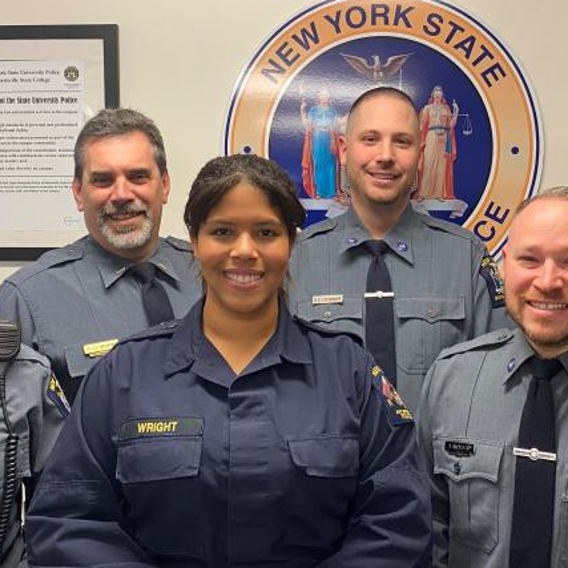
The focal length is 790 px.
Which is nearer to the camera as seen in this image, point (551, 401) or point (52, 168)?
point (551, 401)

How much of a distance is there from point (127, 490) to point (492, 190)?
1.89 m

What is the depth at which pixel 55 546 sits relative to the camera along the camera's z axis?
147 cm

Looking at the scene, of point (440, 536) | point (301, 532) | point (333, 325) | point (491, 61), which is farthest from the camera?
point (491, 61)

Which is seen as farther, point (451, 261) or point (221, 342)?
point (451, 261)

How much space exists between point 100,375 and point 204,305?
25 centimetres

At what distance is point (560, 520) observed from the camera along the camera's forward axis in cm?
160

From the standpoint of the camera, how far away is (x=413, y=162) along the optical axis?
2.42 m

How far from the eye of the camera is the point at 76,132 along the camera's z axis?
288 cm

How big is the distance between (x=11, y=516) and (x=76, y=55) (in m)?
1.71

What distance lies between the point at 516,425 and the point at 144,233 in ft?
3.90

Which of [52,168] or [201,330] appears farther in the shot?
[52,168]

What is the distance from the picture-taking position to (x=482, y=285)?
2.40m

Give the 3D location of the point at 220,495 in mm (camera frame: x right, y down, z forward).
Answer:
(-118, 390, 1463)

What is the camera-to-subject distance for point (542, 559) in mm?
1590

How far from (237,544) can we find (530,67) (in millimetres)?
2082

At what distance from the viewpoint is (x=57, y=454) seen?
1533 mm

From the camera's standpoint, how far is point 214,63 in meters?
2.85

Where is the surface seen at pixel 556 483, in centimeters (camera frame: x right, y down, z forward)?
(55, 41, 161)

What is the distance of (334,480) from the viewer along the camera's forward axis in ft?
4.86

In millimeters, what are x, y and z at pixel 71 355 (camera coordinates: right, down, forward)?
(-587, 198, 2177)

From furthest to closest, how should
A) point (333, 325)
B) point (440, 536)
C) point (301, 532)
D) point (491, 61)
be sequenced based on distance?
point (491, 61), point (333, 325), point (440, 536), point (301, 532)

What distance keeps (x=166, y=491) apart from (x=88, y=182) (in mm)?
1133
